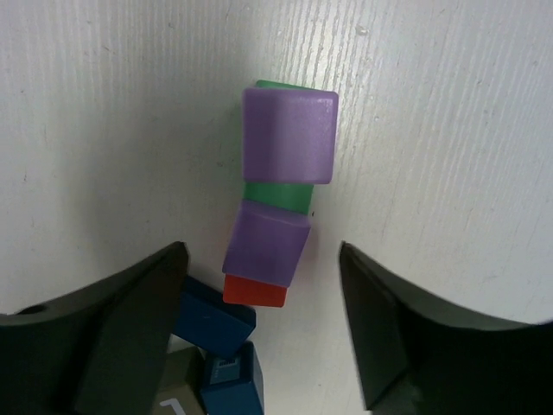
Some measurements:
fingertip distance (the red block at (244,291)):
24 mm
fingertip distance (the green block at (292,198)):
27 mm
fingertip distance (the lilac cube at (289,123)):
63 mm
